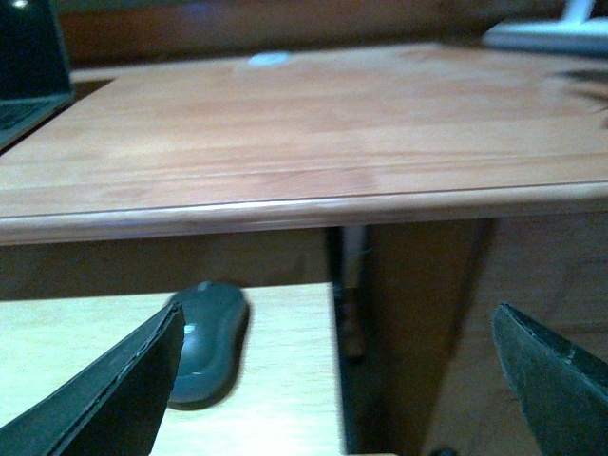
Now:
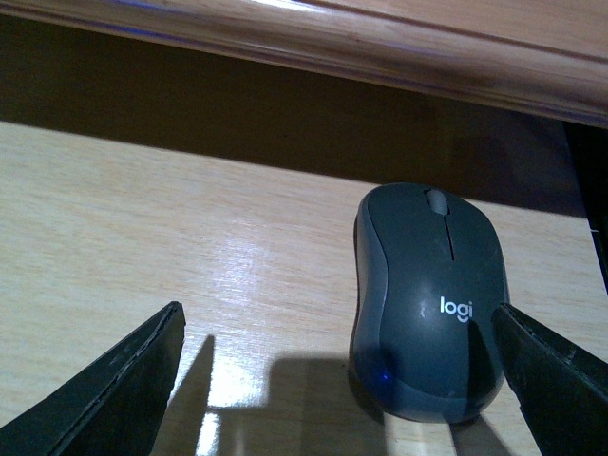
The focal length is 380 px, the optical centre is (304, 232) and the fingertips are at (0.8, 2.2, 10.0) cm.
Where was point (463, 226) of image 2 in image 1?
[211, 293]
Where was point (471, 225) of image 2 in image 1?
[217, 292]
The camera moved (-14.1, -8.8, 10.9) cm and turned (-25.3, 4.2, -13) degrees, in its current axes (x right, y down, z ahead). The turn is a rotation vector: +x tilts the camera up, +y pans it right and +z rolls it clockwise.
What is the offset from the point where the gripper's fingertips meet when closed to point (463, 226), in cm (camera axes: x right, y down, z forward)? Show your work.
Match in image 1: (211, 293)
Lens distortion: small
Without the rotation = (211, 293) rotated by (25.3, -4.2, 13) degrees = (184, 95)
Shift in x = 184 - 463 = -279 px
Pixels from centre = 184 - 304 = -120 px
Depth = (focal length * move right - pixels from centre * move ahead) / shift = (380 * (-14.1) - (-120) * 10.9) / (-279) = (-5358 - (-1308)) / (-279) = -4050 / (-279) = 14.5 cm
Right of the camera = (x - centre x) * depth / focal length = (463 - 304) * 14.5 / 380 = 6.1 cm
Down from the camera = (y - centre y) * depth / focal length = (226 - 232) * 14.5 / 380 = -0.2 cm
From the fingertips = (right, down, depth) - fingertips = (6.1, -0.2, 14.5) - (0.8, 2.2, 10.0) = (5.3, -2.4, 4.5) cm
Would the fingertips close on that exact spot? no
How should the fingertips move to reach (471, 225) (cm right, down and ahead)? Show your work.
Match in image 1: (217, 292)
Lens distortion: small
Without the rotation = (217, 292) rotated by (25.3, -4.2, 13) degrees = (191, 95)
Shift in x = 191 - 471 = -280 px
Pixels from centre = 191 - 304 = -113 px
Depth = (focal length * move right - pixels from centre * move ahead) / shift = (380 * (-14.1) - (-113) * 10.9) / (-280) = (-5358 - (-1231.7)) / (-280) = -4126.3 / (-280) = 14.7 cm
Right of the camera = (x - centre x) * depth / focal length = (471 - 304) * 14.7 / 380 = 6.5 cm
Down from the camera = (y - centre y) * depth / focal length = (225 - 232) * 14.7 / 380 = -0.3 cm
From the fingertips = (right, down, depth) - fingertips = (6.5, -0.3, 14.7) - (0.8, 2.2, 10.0) = (5.7, -2.5, 4.7) cm
Would the fingertips close on that exact spot? no
